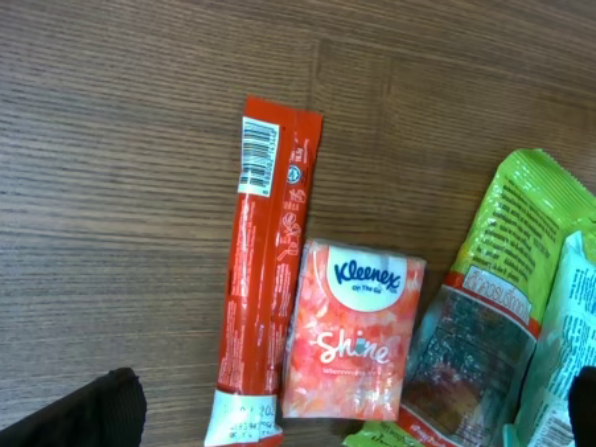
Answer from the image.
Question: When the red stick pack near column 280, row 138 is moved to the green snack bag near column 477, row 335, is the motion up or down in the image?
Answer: down

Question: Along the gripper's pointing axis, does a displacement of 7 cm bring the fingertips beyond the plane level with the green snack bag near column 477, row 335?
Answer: nope

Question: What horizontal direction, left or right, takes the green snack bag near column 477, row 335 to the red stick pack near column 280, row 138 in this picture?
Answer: left

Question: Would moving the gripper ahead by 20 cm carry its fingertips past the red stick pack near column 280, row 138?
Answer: yep

